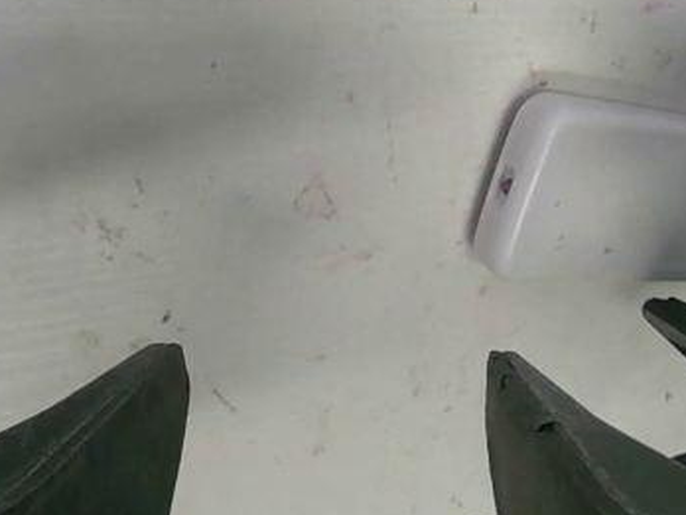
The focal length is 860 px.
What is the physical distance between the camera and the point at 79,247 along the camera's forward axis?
203 millimetres

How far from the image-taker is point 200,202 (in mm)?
211

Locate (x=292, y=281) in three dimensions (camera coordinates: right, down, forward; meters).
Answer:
(-0.014, 0.007, 0.235)

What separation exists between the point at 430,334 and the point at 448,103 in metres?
0.07

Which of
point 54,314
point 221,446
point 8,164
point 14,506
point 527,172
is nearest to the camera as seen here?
point 14,506

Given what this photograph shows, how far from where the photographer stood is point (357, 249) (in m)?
0.24

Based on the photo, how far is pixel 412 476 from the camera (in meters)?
0.30

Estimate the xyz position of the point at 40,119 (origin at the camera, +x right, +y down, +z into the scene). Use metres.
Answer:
(-0.065, -0.030, 0.185)

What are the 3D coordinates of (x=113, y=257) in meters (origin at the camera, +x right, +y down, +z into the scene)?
(-0.056, 0.000, 0.208)

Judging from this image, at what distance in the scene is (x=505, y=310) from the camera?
0.907 feet

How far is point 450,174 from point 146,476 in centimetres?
14.3

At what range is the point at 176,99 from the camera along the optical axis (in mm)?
197

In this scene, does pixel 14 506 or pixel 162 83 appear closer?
pixel 14 506

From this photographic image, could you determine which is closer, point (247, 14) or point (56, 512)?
point (56, 512)

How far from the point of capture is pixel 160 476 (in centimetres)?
13.0

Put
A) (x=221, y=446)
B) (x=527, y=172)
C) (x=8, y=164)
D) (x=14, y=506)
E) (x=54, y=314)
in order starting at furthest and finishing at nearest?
(x=221, y=446) > (x=527, y=172) > (x=54, y=314) > (x=8, y=164) > (x=14, y=506)

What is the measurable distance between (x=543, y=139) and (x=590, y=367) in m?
0.12

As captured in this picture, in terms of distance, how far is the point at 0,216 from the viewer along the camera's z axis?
19.1 centimetres

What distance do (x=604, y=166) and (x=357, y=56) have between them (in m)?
0.08

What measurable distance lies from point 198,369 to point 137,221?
0.05m

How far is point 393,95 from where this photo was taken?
22.1 cm

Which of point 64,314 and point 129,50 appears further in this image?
point 64,314
